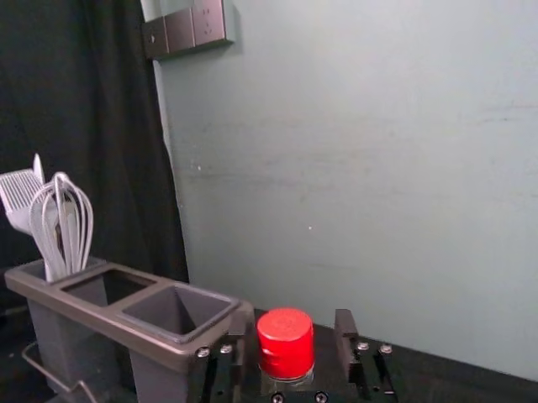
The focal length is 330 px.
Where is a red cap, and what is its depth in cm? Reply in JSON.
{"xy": [284, 327], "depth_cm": 14.8}
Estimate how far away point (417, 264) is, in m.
0.67
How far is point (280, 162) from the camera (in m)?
0.78
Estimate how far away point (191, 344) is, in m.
0.17
